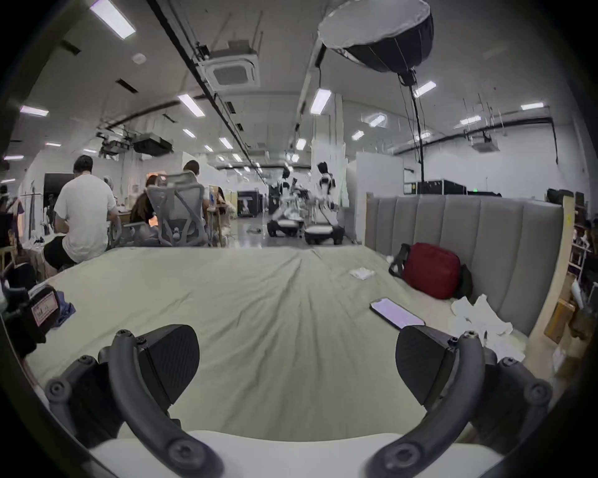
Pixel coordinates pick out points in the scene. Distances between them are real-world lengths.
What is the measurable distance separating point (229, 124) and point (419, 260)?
6.980 m

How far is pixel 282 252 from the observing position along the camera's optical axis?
1.000 m

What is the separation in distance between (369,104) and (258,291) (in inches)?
293.83

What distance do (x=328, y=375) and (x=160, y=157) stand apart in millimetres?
8049

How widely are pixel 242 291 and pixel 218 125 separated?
24.338 ft

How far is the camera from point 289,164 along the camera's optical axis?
7.041 metres

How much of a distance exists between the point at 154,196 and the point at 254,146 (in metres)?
6.990

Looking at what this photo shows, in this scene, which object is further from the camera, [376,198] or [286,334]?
[376,198]

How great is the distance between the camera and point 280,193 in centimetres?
396.6

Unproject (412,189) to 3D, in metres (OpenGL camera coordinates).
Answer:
(2.918, 1.274, -3.845)

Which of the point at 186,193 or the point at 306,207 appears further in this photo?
the point at 306,207

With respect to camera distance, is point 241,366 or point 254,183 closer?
point 241,366

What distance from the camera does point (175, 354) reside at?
0.062 meters

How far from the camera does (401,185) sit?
292.7 cm

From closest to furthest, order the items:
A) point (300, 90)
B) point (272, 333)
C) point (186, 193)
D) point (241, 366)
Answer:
point (241, 366) < point (272, 333) < point (186, 193) < point (300, 90)

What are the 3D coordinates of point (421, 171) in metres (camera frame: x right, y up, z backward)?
(0.940, 0.520, -1.090)

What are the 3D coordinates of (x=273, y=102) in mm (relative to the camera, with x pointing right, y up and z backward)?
(-905, 4863, -5036)

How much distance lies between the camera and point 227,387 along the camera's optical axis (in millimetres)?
206

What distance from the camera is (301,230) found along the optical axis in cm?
408.3

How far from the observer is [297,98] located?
15.804 feet

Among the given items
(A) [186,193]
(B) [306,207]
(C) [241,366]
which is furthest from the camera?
(B) [306,207]

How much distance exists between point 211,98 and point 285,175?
9.542 ft

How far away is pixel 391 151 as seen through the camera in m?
6.549
